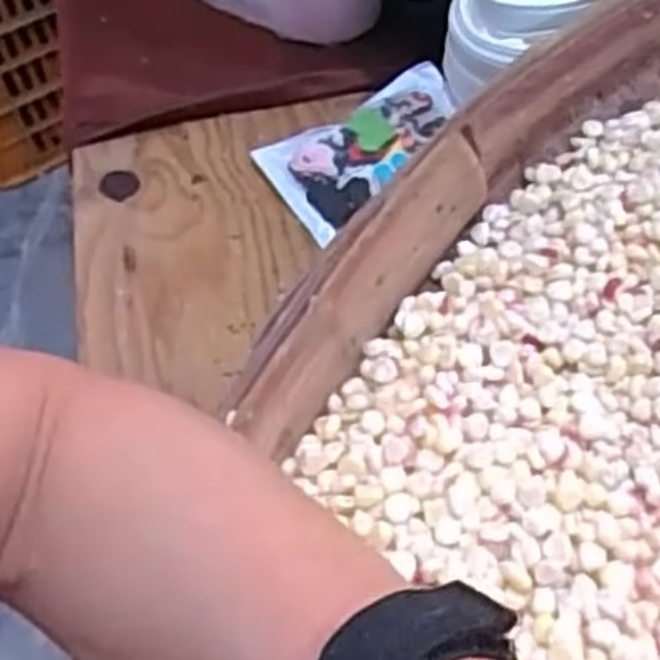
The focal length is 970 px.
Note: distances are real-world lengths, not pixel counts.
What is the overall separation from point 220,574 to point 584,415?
0.178 metres

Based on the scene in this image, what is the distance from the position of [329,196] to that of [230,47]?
0.475 ft

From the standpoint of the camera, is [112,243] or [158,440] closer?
[158,440]

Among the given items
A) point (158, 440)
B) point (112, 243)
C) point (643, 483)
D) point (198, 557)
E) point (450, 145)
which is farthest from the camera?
point (112, 243)

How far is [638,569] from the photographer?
340 millimetres

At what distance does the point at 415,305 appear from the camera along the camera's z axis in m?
0.409

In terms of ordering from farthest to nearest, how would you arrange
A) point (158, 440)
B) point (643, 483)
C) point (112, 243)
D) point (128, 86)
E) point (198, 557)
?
1. point (128, 86)
2. point (112, 243)
3. point (643, 483)
4. point (158, 440)
5. point (198, 557)

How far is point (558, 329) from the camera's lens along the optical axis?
1.303 ft

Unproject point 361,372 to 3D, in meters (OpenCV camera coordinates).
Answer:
(0.013, 0.016, 0.399)

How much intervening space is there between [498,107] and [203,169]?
0.603 ft

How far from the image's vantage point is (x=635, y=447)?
367 millimetres

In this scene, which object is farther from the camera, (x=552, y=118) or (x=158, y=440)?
(x=552, y=118)

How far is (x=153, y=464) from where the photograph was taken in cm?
27.4

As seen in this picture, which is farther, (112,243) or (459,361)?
(112,243)

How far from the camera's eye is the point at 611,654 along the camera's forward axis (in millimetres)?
318

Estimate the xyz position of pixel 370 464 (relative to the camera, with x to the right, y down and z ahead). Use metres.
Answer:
(0.016, 0.048, 0.367)

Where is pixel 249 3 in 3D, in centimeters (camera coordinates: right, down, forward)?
(-4.7, -18.6, 54.6)

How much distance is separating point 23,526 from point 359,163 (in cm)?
27.3

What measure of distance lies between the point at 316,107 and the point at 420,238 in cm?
17.5

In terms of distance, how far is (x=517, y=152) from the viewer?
0.439m

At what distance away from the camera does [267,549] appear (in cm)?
25.7

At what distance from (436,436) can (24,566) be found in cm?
14.7

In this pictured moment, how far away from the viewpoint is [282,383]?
14.42 inches
